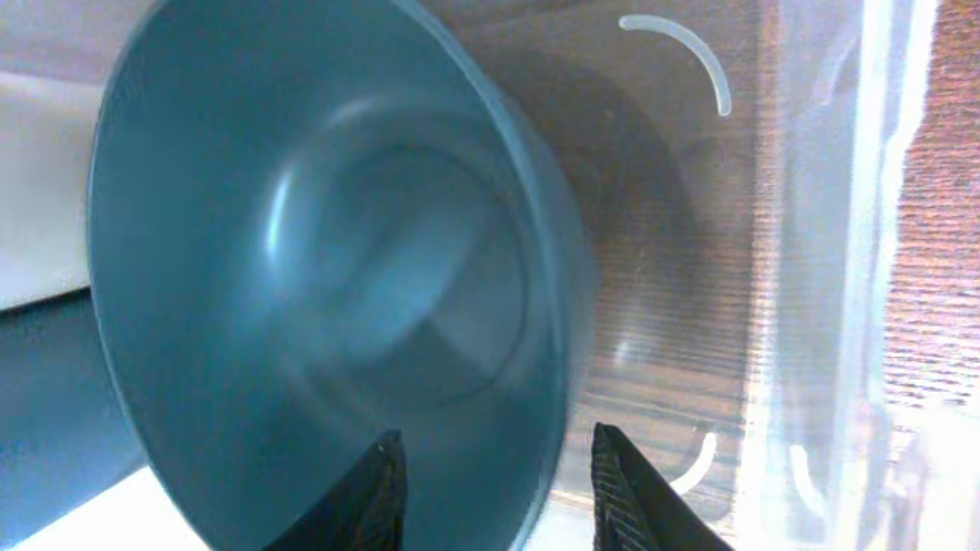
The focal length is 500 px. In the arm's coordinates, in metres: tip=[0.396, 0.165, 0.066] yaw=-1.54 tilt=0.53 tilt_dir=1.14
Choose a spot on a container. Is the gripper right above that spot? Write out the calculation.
Container: at (726, 115)
Going straight down, the gripper lands at: (594, 342)
Gap right in the image ~ 0.032 m
Gap up in the image ~ 0.068 m
Image right, in the arm's axes = (cos(yaw), sin(yaw)) = (cos(-1.54), sin(-1.54)) = (0.031, -1.000)
Image up, in the arm's axes = (-sin(yaw), cos(yaw)) = (1.000, 0.031)
Move = gap right * image right + gap up * image up = 0.032 * (0.031, -1.000) + 0.068 * (1.000, 0.031) = (0.069, -0.030) m
New position = tip + move = (0.396, 0.165) + (0.069, -0.030) = (0.465, 0.135) m
Length of the move = sqrt(0.069**2 + (-0.030)**2) = 0.075 m
Lined up (within 0.02 m)? 0.075 >= 0.02, so no
